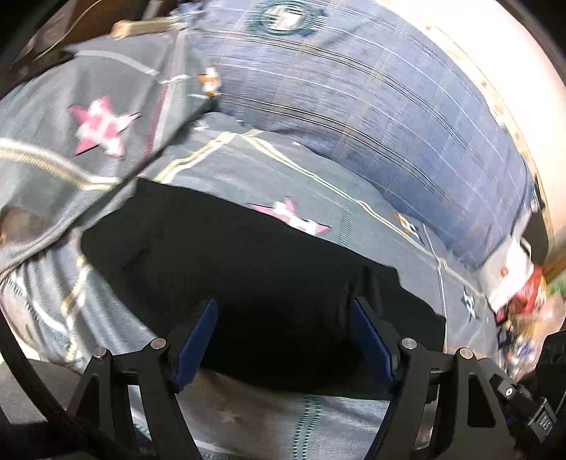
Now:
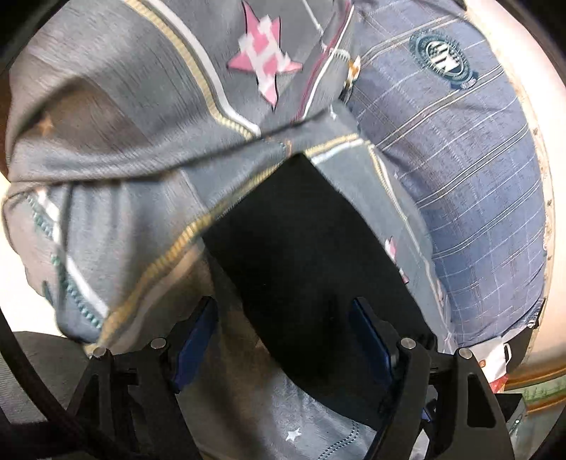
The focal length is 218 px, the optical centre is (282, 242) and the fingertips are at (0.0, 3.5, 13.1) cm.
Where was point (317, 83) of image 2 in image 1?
[165, 115]
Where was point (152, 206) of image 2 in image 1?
[65, 257]
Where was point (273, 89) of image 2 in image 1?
[121, 145]
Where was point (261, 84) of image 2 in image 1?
[106, 149]
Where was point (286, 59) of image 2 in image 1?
[122, 118]
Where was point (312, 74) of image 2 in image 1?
[154, 112]
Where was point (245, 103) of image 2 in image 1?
[100, 167]
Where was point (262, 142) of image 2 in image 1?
[126, 184]
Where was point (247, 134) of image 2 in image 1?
[107, 186]
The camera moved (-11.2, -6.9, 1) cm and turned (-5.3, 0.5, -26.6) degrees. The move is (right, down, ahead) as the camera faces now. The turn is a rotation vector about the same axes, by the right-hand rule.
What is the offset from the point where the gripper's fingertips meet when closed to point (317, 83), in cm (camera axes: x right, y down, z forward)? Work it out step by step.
Same point in image 1: (165, 115)
Lens distortion: too large to triangulate
Depth by eye ~ 20.7 cm
Right of the camera ~ 4.3 cm
Down from the camera ~ -19.0 cm
Offset = (right, down, depth) - fingertips = (4.3, -19.0, 20.7) - (0.0, 3.5, 13.1) = (4.3, -22.5, 7.6) cm
Between the fingers? no
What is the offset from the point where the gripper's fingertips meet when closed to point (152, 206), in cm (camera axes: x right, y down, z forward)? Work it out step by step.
Same point in image 1: (65, 257)
Lens distortion: too large to triangulate
Depth by eye ~ 11.2 cm
Right of the camera ~ -7.7 cm
Down from the camera ~ -2.2 cm
Offset = (right, down, depth) - fingertips = (-7.7, -2.2, 11.2) - (0.0, 3.5, 13.1) = (-7.7, -5.7, -1.9) cm
Between the fingers? no
